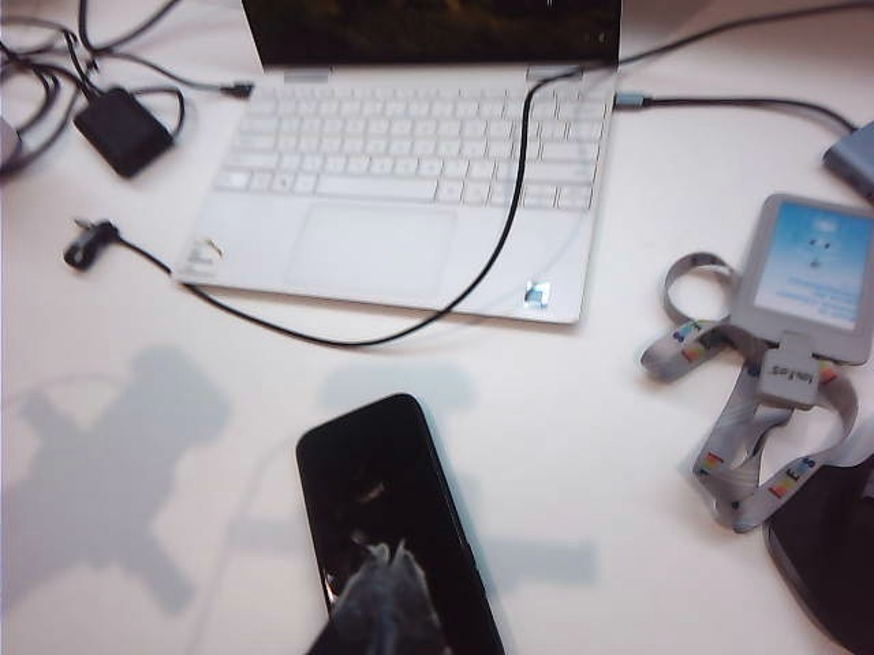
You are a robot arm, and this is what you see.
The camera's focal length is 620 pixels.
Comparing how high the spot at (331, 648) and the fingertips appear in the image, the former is lower.
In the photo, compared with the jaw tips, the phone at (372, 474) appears higher.
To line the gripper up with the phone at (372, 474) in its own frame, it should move 4 cm to the left and 18 cm down.
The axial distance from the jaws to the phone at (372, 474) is 20 cm.
